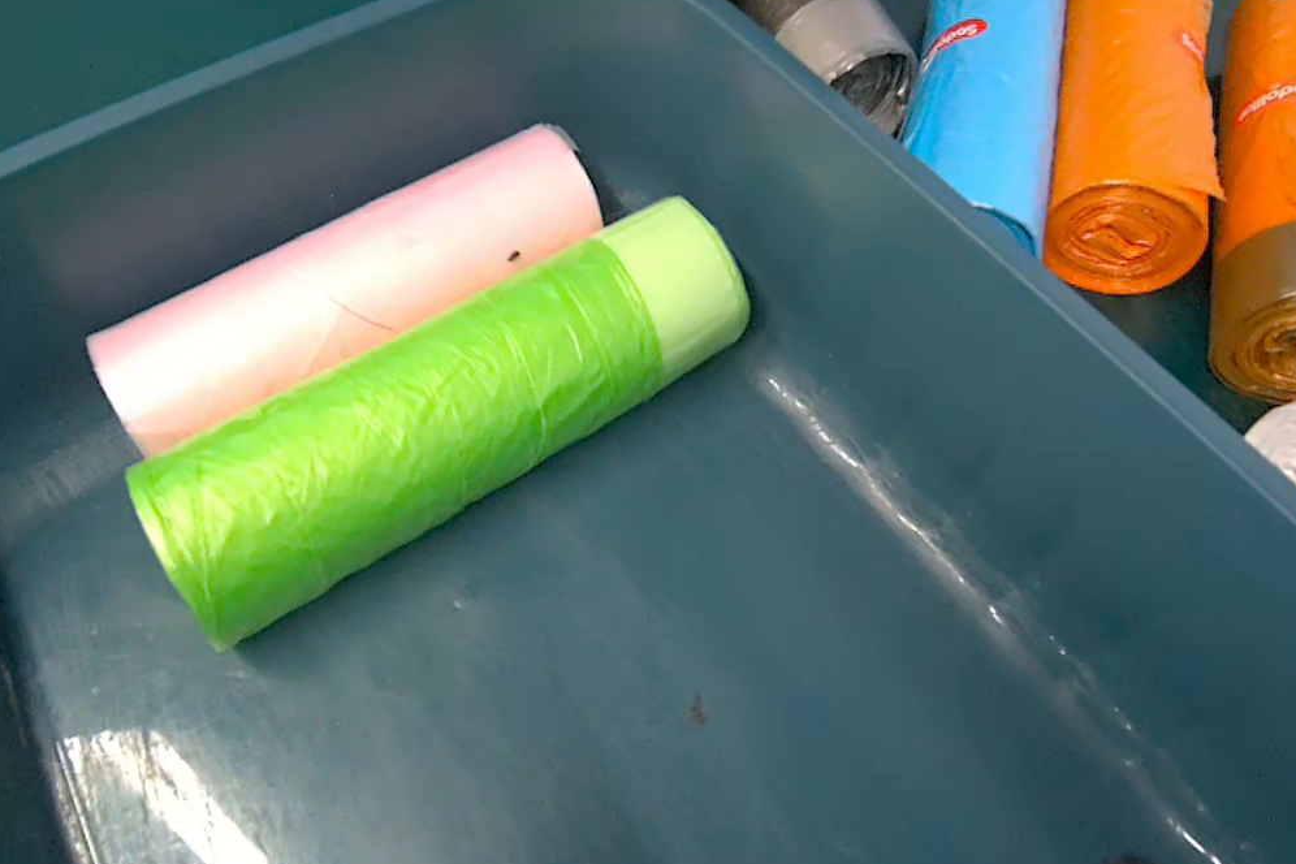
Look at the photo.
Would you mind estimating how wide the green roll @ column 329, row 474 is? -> About 4.0 cm
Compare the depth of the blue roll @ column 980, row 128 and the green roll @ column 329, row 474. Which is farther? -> The blue roll
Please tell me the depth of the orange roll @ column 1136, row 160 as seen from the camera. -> About 25.5 cm
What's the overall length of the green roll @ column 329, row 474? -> About 14.9 cm
